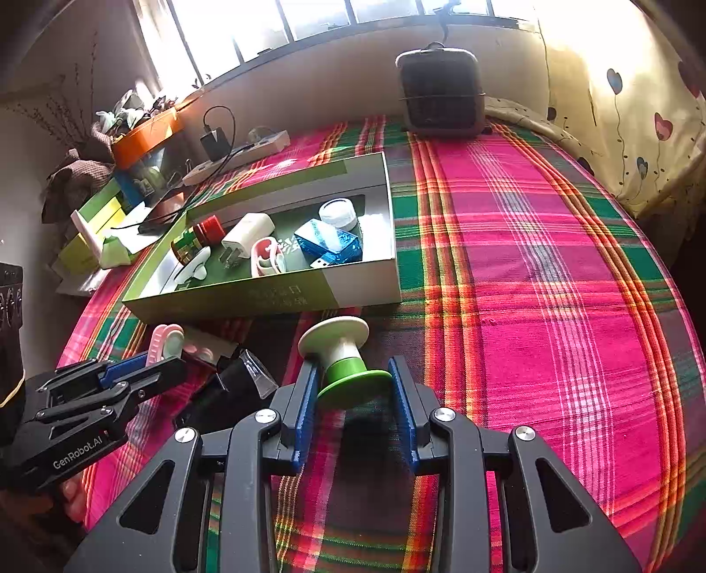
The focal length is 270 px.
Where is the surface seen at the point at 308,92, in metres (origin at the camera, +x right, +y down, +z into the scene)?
(-0.093, -0.440, 0.462)

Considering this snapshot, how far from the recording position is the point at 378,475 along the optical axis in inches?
3.90

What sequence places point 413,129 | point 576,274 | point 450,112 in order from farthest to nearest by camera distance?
point 413,129 > point 450,112 > point 576,274

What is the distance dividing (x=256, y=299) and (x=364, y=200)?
13.5 centimetres

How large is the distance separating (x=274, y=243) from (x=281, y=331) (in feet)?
0.230

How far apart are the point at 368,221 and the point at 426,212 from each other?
0.048 m

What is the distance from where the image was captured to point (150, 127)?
1.418ft

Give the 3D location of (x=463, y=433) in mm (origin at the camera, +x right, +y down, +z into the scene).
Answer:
(33, 40, 67)

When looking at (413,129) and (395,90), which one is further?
(395,90)

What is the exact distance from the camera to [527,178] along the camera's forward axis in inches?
8.39

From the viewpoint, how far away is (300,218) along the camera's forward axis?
0.243 metres

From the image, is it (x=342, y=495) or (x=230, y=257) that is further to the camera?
(x=230, y=257)

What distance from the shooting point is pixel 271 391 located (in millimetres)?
132

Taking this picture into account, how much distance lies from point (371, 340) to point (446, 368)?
0.043m

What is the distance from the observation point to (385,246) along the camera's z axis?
0.621 feet

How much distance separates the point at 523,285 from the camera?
5.52 inches

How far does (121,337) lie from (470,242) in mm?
343

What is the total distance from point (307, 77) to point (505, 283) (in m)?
0.573

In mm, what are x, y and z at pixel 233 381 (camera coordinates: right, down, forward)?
(-60, 43, 124)

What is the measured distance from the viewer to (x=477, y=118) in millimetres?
273

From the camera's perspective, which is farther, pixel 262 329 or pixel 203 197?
pixel 203 197

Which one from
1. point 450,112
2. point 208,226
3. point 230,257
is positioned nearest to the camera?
point 230,257

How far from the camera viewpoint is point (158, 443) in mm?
127
